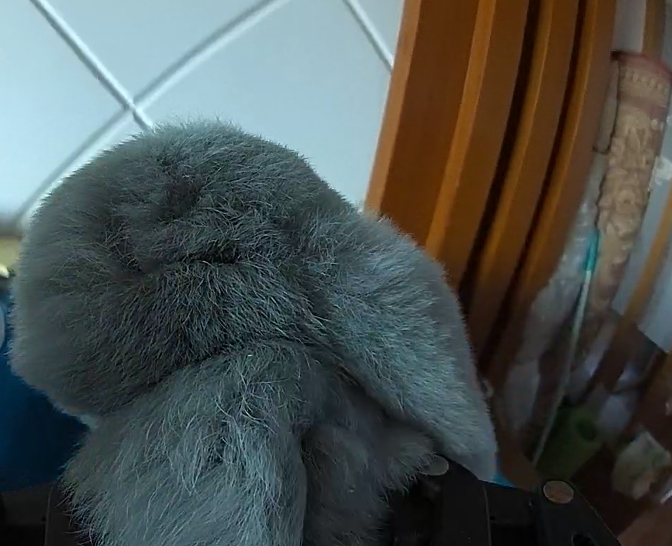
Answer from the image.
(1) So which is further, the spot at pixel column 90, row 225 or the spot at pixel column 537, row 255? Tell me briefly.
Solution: I think the spot at pixel column 537, row 255.
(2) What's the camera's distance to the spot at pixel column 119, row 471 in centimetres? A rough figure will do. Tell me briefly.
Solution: That's 6 cm.
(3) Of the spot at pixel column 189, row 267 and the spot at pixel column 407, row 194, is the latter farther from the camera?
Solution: Yep.
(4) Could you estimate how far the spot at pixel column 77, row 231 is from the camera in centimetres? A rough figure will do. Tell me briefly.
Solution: Estimated at 7 cm.
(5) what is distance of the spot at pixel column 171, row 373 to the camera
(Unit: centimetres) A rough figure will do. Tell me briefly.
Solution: 7 cm.
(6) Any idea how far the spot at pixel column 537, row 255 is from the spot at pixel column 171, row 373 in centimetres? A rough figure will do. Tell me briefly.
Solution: The distance is about 82 cm.
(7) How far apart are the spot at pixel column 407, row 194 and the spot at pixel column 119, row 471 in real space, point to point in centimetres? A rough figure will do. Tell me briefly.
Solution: The distance is about 69 cm.
